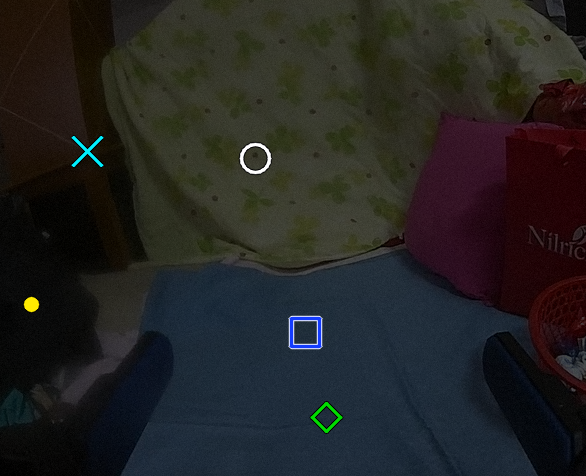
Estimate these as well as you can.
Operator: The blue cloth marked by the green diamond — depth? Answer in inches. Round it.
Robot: 19
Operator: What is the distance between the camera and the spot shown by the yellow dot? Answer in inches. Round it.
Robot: 23
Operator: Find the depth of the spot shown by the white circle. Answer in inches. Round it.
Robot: 45
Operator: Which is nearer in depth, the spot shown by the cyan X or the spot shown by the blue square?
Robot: spot shown by the blue square
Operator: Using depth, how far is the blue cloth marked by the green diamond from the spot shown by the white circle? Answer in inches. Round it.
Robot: 34
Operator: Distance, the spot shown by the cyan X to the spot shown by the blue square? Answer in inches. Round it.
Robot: 33
